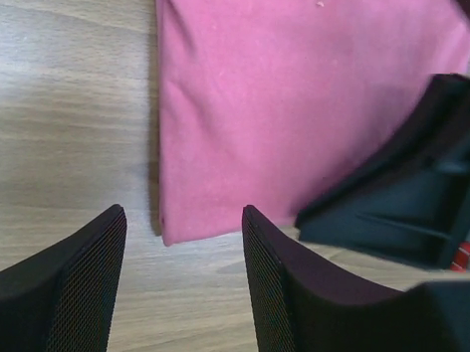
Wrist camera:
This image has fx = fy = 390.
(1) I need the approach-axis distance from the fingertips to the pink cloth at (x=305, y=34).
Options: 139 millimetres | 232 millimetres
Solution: 139 millimetres
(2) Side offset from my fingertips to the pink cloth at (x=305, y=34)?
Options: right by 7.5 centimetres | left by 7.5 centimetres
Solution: right by 7.5 centimetres
